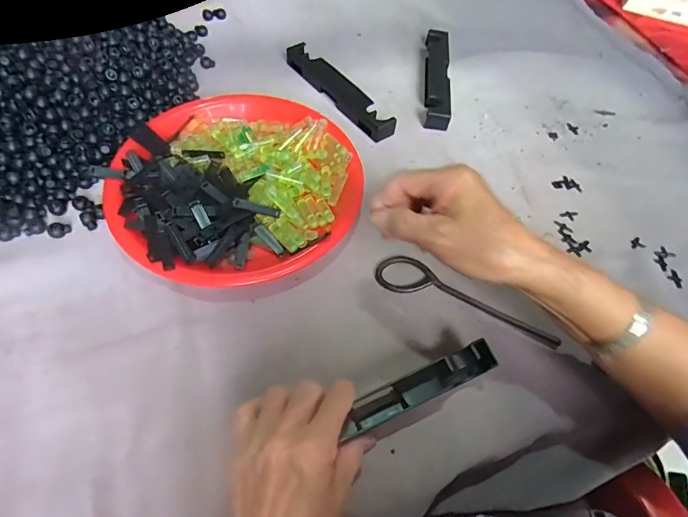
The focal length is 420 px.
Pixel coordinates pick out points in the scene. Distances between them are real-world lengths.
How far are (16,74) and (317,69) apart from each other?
33.8 cm

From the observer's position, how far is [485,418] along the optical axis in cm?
34.4

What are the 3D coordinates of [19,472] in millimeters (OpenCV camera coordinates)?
(-238, 157, 310)

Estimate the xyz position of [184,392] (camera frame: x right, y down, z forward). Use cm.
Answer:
(-13.1, 11.0, 34.8)

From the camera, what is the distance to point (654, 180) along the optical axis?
1.671 feet

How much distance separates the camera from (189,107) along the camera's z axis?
50.5 cm

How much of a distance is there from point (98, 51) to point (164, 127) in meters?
0.121

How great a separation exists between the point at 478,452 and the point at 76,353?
346 mm

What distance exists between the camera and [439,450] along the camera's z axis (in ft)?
1.087

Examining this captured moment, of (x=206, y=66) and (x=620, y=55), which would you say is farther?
(x=620, y=55)

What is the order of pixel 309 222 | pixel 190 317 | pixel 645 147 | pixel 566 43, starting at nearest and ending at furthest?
1. pixel 190 317
2. pixel 309 222
3. pixel 645 147
4. pixel 566 43

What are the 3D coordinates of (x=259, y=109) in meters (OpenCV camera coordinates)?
(-0.102, -0.179, 0.509)

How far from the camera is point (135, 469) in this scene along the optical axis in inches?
12.28

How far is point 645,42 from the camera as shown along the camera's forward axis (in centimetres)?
69.0

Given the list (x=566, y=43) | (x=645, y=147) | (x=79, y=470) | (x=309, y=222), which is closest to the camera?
(x=79, y=470)

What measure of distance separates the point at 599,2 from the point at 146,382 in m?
0.937

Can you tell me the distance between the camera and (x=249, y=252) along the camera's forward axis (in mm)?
420

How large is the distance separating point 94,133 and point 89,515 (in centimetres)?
37.6

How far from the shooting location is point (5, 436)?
12.80 inches

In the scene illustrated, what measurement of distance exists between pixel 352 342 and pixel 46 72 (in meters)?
0.439

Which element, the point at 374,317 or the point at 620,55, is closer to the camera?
the point at 374,317

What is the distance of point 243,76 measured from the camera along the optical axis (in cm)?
58.7

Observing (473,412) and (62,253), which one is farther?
(62,253)
